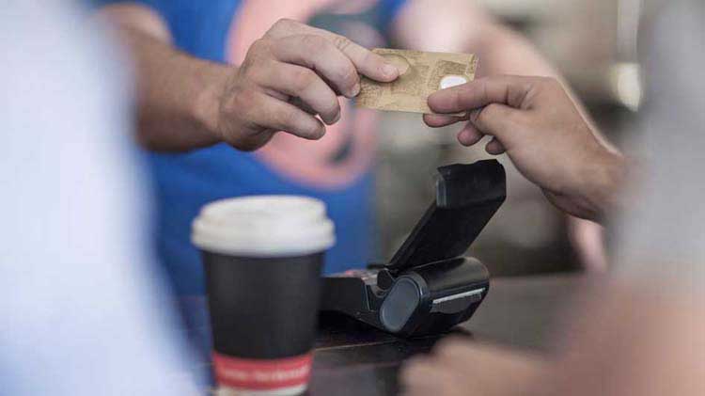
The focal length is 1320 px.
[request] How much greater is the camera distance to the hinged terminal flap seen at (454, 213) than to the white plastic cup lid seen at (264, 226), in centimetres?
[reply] about 17.1 cm
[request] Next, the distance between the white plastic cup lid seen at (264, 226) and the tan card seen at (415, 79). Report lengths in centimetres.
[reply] about 30.6 cm
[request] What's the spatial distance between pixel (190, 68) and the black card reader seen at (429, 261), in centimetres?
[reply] about 36.0 cm
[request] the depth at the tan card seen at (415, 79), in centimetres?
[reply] about 98.0 cm
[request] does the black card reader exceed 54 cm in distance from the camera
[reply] yes
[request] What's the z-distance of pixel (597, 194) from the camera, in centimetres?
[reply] about 99.8 cm
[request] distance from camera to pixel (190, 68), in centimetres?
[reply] about 116.8 cm
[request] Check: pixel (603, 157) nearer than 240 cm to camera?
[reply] yes
